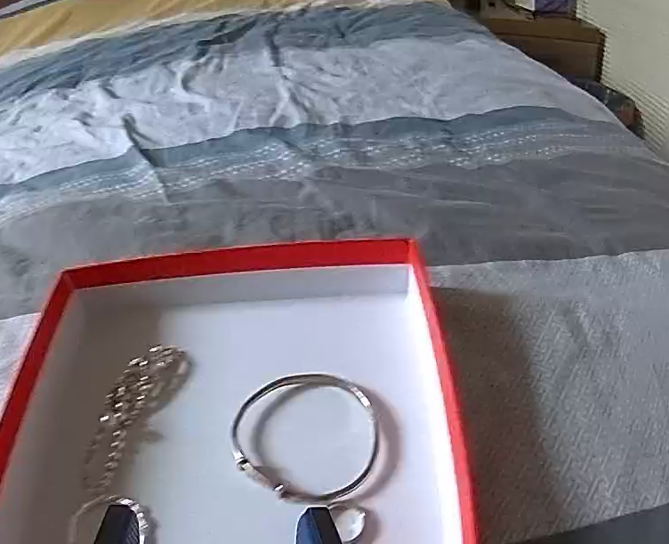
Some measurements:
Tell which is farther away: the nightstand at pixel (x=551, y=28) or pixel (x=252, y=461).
the nightstand at pixel (x=551, y=28)
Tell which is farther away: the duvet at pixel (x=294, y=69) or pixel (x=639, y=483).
the duvet at pixel (x=294, y=69)
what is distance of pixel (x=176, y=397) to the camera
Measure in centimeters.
about 27 centimeters
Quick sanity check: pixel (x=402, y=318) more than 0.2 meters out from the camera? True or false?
true
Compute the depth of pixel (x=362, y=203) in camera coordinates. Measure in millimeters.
about 404 millimeters
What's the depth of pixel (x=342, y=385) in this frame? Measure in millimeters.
about 269 millimeters
